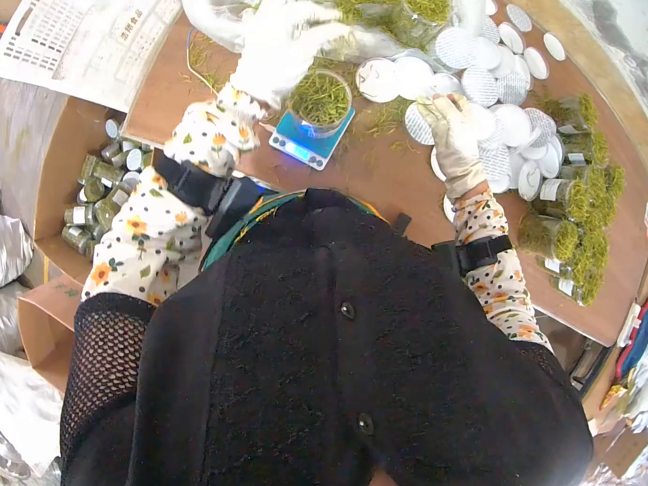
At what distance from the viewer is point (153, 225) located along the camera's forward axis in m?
0.225

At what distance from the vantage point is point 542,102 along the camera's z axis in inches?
18.85

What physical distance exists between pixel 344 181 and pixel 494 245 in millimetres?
272

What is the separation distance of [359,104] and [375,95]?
0.034m

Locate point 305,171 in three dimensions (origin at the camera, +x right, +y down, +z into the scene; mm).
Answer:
(-31, -123, 488)

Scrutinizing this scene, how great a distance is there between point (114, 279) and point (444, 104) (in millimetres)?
419

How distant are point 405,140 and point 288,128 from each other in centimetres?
21.3

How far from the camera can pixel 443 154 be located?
36.2 cm

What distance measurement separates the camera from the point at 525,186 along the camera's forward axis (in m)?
0.487

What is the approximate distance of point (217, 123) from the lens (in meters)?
0.222

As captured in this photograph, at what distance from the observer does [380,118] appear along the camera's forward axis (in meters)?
0.479

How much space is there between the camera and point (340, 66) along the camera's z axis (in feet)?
1.494

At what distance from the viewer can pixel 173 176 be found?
9.03 inches

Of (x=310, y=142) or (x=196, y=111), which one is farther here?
(x=310, y=142)

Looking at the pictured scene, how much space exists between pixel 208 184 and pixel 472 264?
332mm

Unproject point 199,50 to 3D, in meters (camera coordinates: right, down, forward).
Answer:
(-0.234, -0.373, 0.429)

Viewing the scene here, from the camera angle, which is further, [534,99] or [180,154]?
[534,99]

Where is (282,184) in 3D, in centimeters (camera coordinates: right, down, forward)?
(-7.2, -10.2, 49.6)

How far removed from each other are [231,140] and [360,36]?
0.361 m

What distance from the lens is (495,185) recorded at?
1.594 ft

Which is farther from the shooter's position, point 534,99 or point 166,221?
point 534,99
